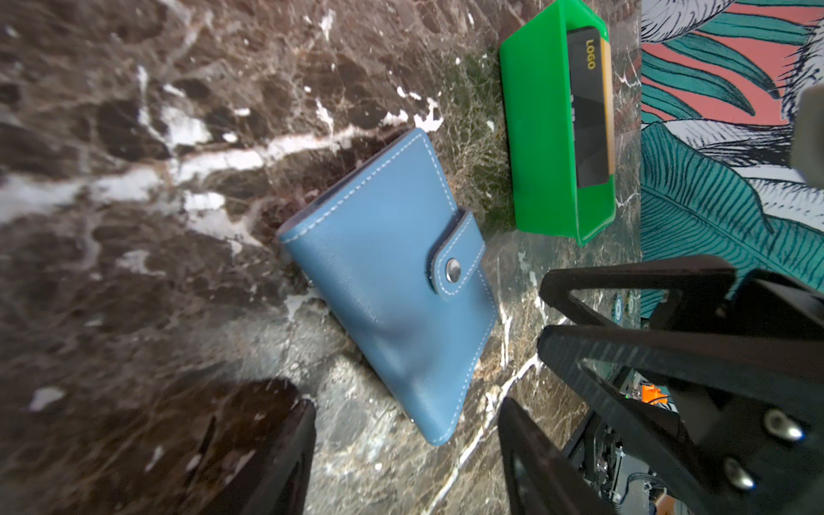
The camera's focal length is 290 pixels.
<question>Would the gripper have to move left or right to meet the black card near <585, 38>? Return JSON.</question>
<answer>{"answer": "right"}</answer>
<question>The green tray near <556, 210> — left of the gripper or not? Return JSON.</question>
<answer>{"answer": false}</answer>
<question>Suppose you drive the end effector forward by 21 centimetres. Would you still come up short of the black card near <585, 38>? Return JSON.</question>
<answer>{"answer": false}</answer>
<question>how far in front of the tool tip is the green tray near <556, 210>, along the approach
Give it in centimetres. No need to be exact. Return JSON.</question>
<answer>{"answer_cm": 10}</answer>
